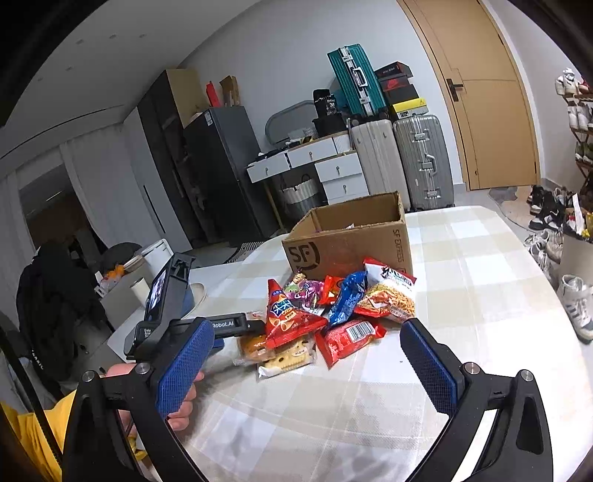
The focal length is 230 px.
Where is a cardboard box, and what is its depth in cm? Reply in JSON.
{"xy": [320, 246], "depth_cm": 34.2}
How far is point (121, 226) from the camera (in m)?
2.426
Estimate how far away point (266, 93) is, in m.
1.855
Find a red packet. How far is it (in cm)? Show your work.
Position in the image: (287, 322)
Edges: (265, 345), (294, 306)
Size in pixels = √((294 − 265)² + (345 − 306)²) = 49 px
Physical size ≈ 6.0 cm
Distance from the camera = focal length × physical size ÷ size in pixels = 230 × 6.0 ÷ 49 = 28.2 cm
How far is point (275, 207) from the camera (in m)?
2.071
